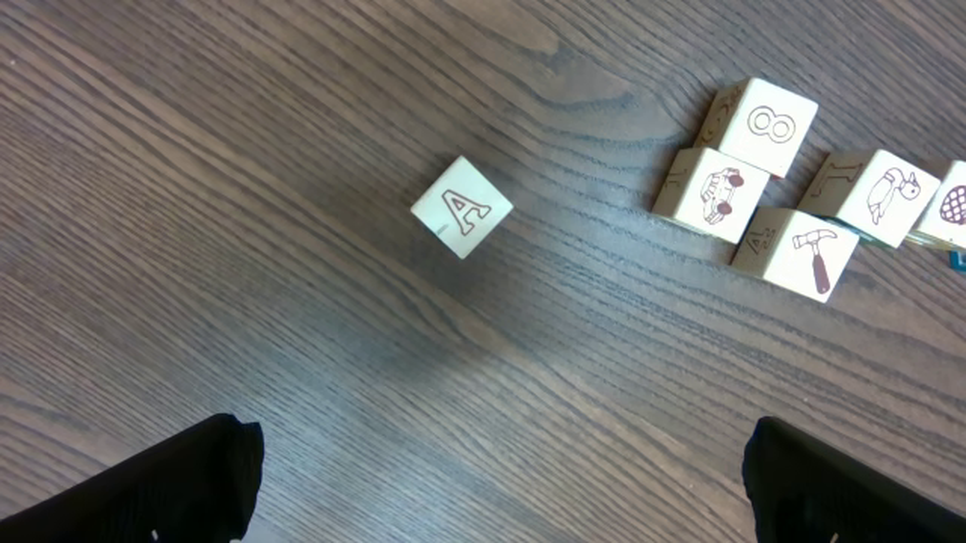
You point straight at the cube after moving 8 mm to the left and 11 mm up.
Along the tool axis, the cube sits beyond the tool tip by 114 mm.
